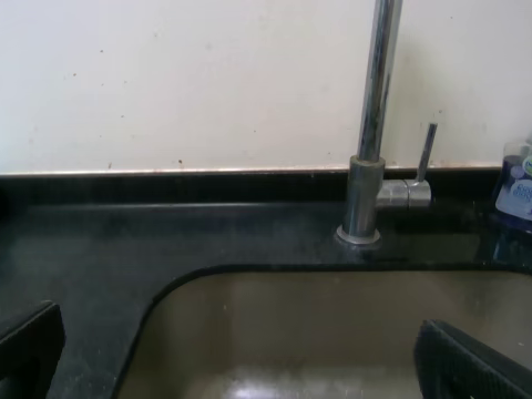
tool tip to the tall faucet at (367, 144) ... 33.3cm.
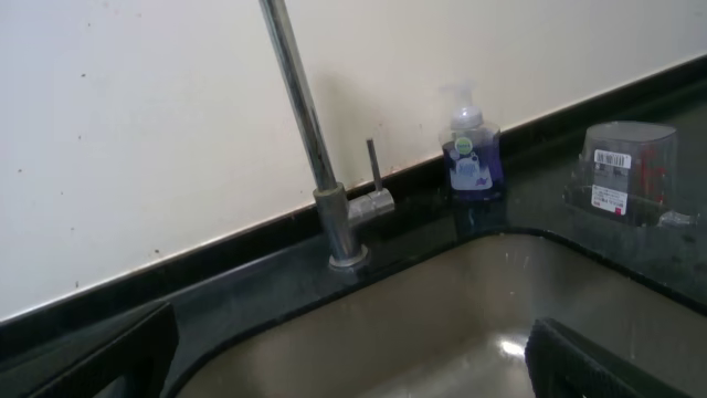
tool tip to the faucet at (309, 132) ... 32.4cm.
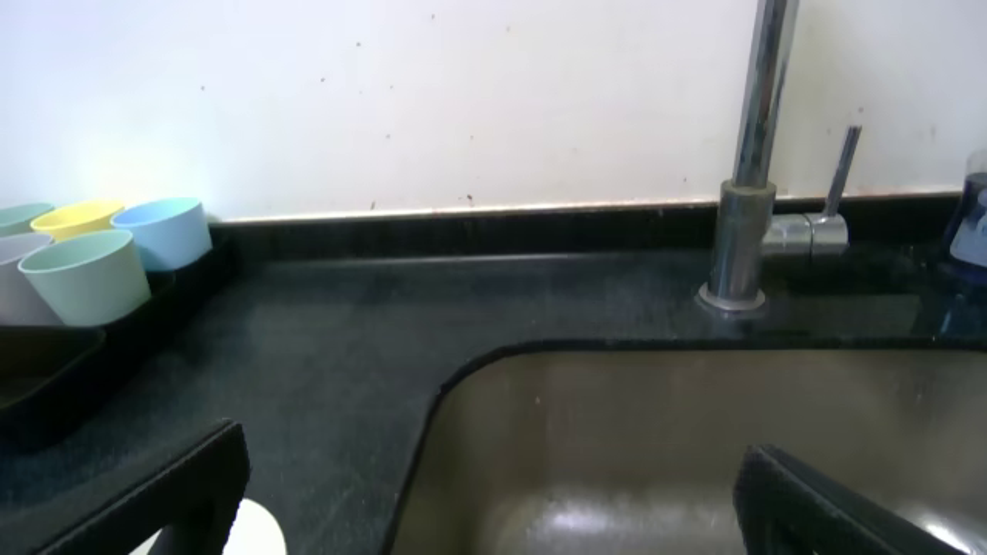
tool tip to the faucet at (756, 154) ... 34.2cm.
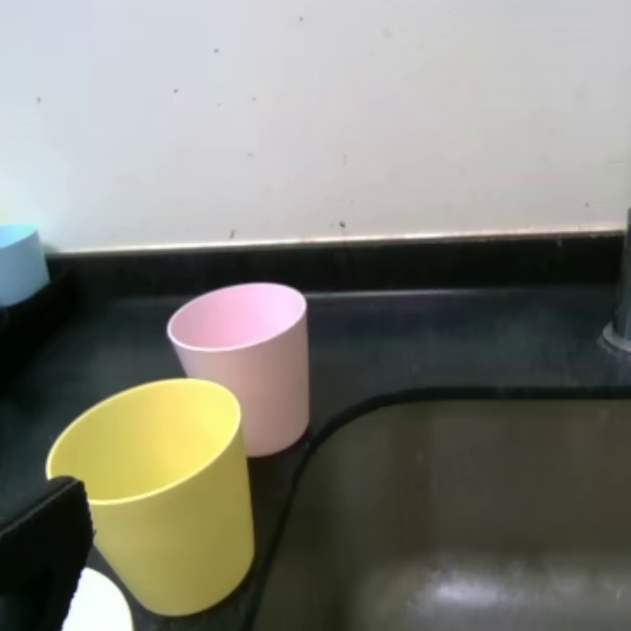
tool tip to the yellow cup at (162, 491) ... 13.5cm.
